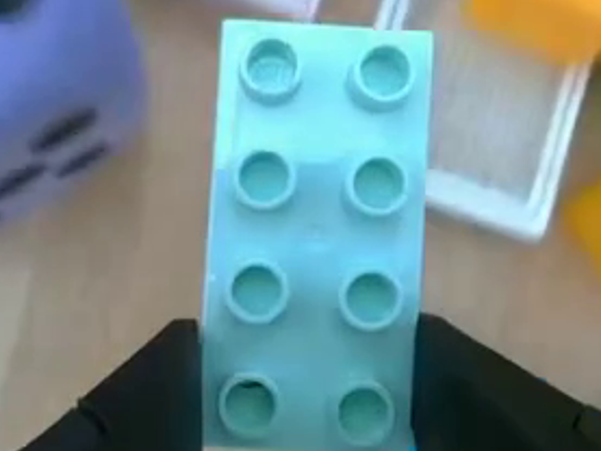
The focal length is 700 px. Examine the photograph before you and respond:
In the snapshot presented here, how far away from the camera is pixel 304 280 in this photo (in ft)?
0.318

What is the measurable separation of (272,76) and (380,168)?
20 millimetres

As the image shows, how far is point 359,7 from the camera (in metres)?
0.222

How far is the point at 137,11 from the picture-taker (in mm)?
208

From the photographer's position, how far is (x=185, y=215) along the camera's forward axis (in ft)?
0.667

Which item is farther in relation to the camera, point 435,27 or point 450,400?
point 435,27

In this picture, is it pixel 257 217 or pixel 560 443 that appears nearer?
pixel 560 443

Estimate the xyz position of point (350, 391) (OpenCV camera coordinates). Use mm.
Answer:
(6, 22, 95)

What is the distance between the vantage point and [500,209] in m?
0.204

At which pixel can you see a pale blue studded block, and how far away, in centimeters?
(311, 267), 9.7 centimeters

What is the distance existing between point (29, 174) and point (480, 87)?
0.128 m

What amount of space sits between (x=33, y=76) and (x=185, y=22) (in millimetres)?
94

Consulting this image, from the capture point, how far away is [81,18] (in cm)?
12.8

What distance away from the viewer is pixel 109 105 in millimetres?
149

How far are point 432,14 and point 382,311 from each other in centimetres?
13.4

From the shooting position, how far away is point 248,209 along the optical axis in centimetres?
9.6

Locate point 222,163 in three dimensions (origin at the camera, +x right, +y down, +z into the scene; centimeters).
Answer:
(-1.1, -0.9, 9.7)

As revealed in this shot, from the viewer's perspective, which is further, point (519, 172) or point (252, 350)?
point (519, 172)
